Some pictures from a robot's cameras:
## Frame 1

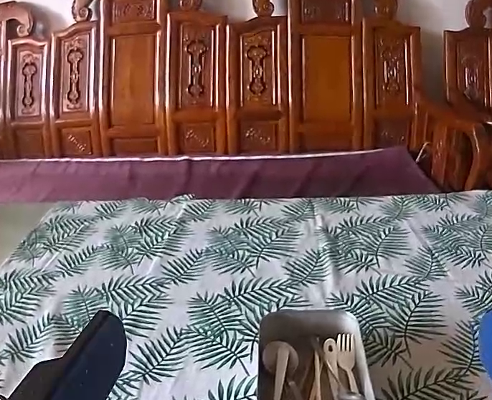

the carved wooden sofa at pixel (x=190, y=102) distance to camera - 1562 millimeters
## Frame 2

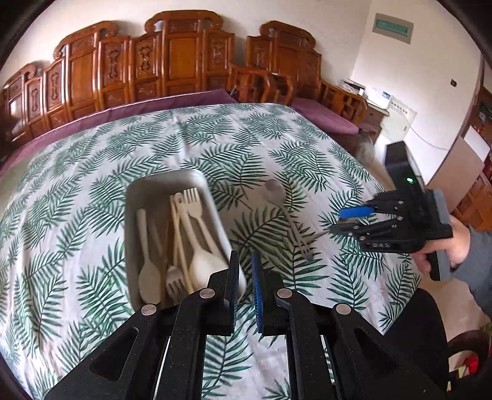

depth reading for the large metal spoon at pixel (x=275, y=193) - 344 millimeters
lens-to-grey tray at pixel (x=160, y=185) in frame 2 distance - 276 millimeters
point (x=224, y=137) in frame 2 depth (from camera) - 474 millimeters
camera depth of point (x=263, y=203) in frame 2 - 330 millimeters
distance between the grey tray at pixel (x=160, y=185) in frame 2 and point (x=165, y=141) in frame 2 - 206 millimeters
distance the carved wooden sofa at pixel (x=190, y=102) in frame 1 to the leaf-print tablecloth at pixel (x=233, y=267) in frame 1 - 963 millimeters
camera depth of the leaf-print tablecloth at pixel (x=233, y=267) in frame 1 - 737 millimeters
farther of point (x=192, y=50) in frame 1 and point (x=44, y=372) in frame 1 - point (x=192, y=50) in frame 1
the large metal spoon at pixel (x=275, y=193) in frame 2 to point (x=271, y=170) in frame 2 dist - 77 millimeters
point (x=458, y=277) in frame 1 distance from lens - 667 millimeters
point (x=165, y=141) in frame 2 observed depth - 428 millimeters
